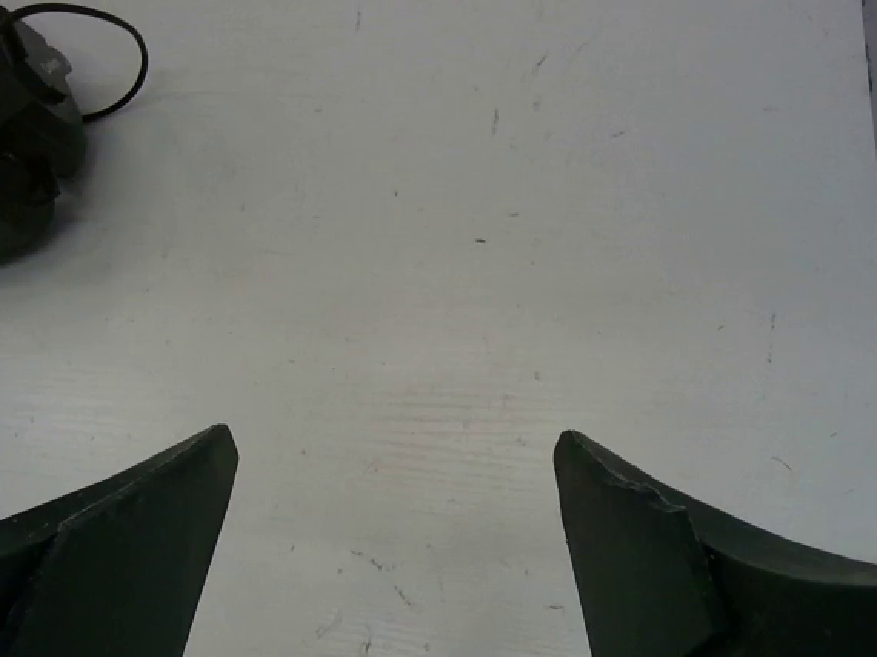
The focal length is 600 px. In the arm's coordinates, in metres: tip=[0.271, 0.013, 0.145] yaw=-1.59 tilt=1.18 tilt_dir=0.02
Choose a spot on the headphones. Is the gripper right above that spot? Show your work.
Headphones: at (6, 137)
Where the gripper would land: (434, 496)
Gap right in the image ≈ -0.190 m
Gap up in the image ≈ 0.155 m
Image right, in the arm's axes = (cos(yaw), sin(yaw)) = (cos(-1.59), sin(-1.59)) = (-0.019, -1.000)
Image up, in the arm's axes = (-sin(yaw), cos(yaw)) = (1.000, -0.019)
Move = gap right × image right + gap up × image up = -0.190 × (-0.019, -1.000) + 0.155 × (1.000, -0.019) = (0.159, 0.187) m
Target = tip + move = (0.271, 0.013) + (0.159, 0.187) = (0.430, 0.200) m
Distance to move = √(0.159² + 0.187²) = 0.245 m
Lined up (within 0.02 m)? 0.245 ≥ 0.02, so no
